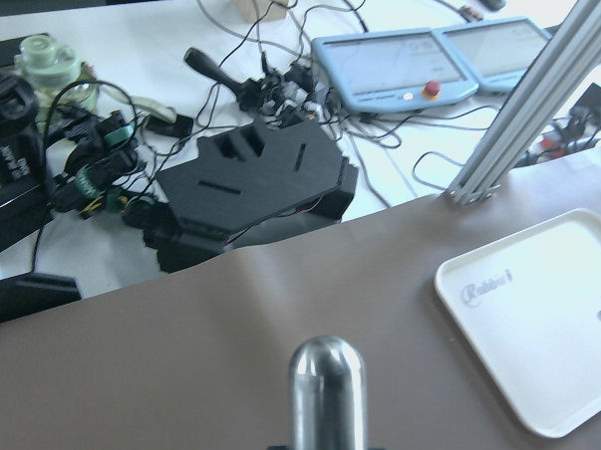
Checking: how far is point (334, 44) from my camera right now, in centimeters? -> 94.9 cm
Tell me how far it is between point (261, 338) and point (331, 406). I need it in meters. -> 0.370 m
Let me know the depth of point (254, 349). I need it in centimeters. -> 48.3 cm
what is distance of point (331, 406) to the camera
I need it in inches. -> 5.2 in
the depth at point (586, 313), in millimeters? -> 586 mm
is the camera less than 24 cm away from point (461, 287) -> no
